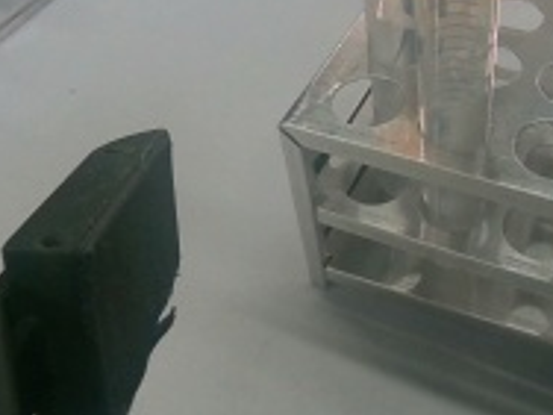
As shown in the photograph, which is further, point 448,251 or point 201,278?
point 201,278

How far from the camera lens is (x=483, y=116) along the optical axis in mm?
138

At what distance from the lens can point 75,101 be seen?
293mm

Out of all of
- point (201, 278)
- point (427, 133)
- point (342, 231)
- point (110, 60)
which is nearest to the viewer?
point (427, 133)

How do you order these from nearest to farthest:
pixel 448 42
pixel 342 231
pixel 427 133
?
pixel 448 42, pixel 427 133, pixel 342 231

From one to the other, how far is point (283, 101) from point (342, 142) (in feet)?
0.409

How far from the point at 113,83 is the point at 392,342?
179 mm

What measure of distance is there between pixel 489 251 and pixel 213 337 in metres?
0.092

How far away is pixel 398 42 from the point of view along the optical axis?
15.9cm

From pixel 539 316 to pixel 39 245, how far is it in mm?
145

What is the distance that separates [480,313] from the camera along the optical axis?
0.594 ft

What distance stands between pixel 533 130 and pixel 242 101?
15.4 cm

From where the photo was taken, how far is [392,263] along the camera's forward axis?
7.72 inches

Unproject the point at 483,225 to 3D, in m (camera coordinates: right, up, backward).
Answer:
(0.053, -0.004, -0.161)

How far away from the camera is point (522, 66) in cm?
15.9

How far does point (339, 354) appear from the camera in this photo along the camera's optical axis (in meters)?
0.197

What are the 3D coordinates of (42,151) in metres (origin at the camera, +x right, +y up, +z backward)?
(-0.097, 0.024, -0.274)

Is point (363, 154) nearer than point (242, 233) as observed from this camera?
Yes

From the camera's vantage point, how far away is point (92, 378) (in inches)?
3.01

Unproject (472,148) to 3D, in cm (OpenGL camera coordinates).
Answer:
(4.5, 1.4, -14.4)

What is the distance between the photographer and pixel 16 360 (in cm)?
7.0

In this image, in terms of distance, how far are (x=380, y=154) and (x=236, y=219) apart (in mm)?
96
